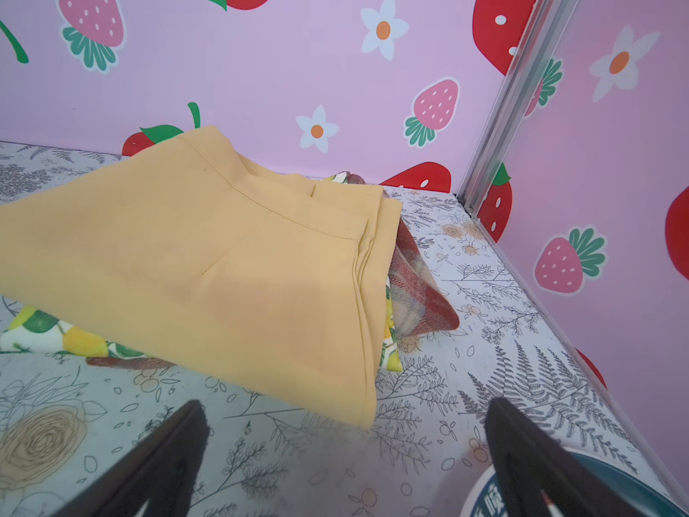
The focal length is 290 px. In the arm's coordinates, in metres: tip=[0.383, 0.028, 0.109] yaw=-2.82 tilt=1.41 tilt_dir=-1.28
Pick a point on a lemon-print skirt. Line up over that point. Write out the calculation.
Lemon-print skirt: pixel (50, 333)
Going straight down, the gripper lands at: (313, 516)
Error right in the picture ≈ -0.150 m
Error up in the picture ≈ 0.058 m
Picture right, in the arm's axes = (cos(yaw), sin(yaw)) = (cos(-2.82), sin(-2.82)) = (-0.949, -0.316)
Picture up, in the arm's axes = (-sin(yaw), cos(yaw)) = (0.316, -0.949)
Move = error right · picture right + error up · picture up = -0.150 · (-0.949, -0.316) + 0.058 · (0.316, -0.949) = (0.161, -0.008) m
Target = tip + move = (0.383, 0.028) + (0.161, -0.008) = (0.544, 0.020) m
Length of the move = √(0.161² + (-0.008)²) = 0.161 m
Lined up to begin with (within 0.02 m)? 0.161 ≥ 0.02, so no
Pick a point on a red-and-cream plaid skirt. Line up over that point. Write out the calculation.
Red-and-cream plaid skirt: pixel (423, 295)
Going straight down, the gripper lands at: (313, 516)
Error right in the picture ≈ 0.084 m
Error up in the picture ≈ 0.138 m
Picture right, in the arm's axes = (cos(yaw), sin(yaw)) = (cos(-2.82), sin(-2.82)) = (-0.949, -0.316)
Picture up, in the arm's axes = (-sin(yaw), cos(yaw)) = (0.316, -0.949)
Move = error right · picture right + error up · picture up = 0.084 · (-0.949, -0.316) + 0.138 · (0.316, -0.949) = (-0.036, -0.158) m
Target = tip + move = (0.383, 0.028) + (-0.036, -0.158) = (0.347, -0.130) m
Length of the move = √((-0.036)² + (-0.158)²) = 0.162 m
Lined up to begin with (within 0.02 m)? 0.162 ≥ 0.02, so no
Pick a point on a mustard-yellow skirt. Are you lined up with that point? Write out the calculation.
Mustard-yellow skirt: pixel (206, 268)
Going straight down, the gripper lands at: (313, 516)
Error right in the picture ≈ -0.081 m
Error up in the picture ≈ 0.096 m
Picture right, in the arm's axes = (cos(yaw), sin(yaw)) = (cos(-2.82), sin(-2.82)) = (-0.949, -0.316)
Picture up, in the arm's axes = (-sin(yaw), cos(yaw)) = (0.316, -0.949)
Move = error right · picture right + error up · picture up = -0.081 · (-0.949, -0.316) + 0.096 · (0.316, -0.949) = (0.107, -0.066) m
Target = tip + move = (0.383, 0.028) + (0.107, -0.066) = (0.490, -0.038) m
Length of the move = √(0.107² + (-0.066)²) = 0.126 m
Lined up (within 0.02 m)? 0.126 ≥ 0.02, so no
